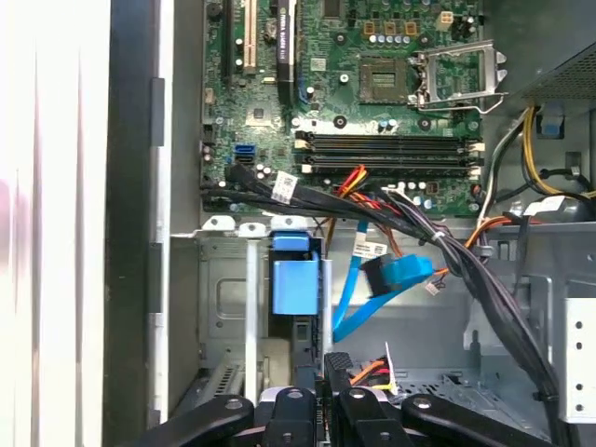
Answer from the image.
Q1. Give the range difference of the motherboard @ (372, 56) relative to the spot at (348, 329). Use centimetres.
A1. 9.3 cm

Q2. please estimate depth for the spot at (232, 209)
Use centimetres.
A2. 31.5 cm

Q3. Depth to the spot at (47, 426), please. Use centimetres.
A3. 33.3 cm

Q4. Give an estimate of the distance between the motherboard @ (372, 56) and the spot at (263, 413). Use centimetres.
A4. 30.5 cm

Q5. Which is closer to the camera if you compare the spot at (386, 433) and the spot at (263, 413)?
A5. the spot at (386, 433)

Q6. Which one is closer to the lens, the spot at (267, 406) or the spot at (365, 304), in this image?
A6. the spot at (267, 406)

